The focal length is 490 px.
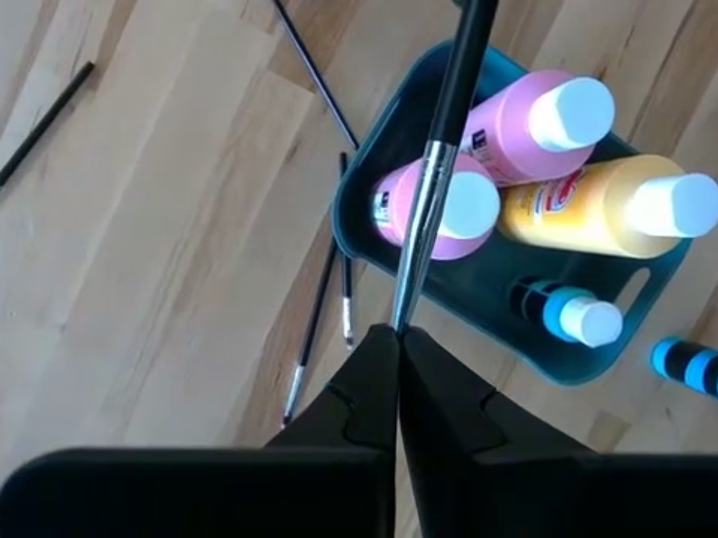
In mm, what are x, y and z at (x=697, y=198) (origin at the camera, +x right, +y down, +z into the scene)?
(142, -30, 204)

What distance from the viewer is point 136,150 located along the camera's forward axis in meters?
0.33

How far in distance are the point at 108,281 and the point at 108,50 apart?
159 mm

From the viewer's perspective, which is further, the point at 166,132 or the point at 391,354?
the point at 166,132

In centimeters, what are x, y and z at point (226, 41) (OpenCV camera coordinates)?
(-9.1, -15.7, 33.2)

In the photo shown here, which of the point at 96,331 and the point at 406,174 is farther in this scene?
the point at 96,331

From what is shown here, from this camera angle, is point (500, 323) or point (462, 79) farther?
point (500, 323)

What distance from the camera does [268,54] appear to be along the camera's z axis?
0.34m

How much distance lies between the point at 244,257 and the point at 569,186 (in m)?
0.22

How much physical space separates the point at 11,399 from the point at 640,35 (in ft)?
1.76

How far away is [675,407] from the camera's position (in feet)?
1.32

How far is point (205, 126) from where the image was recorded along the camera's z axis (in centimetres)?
33.7

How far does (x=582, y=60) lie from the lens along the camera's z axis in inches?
14.19

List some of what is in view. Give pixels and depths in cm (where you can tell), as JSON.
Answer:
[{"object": "blue-grey tray", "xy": [367, 184]}, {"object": "yellow bottle", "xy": [603, 209], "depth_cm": 23.3}]

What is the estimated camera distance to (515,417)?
0.217 feet

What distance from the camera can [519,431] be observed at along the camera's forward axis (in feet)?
0.20

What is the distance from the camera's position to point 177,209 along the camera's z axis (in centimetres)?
34.1

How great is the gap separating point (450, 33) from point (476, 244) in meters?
0.20
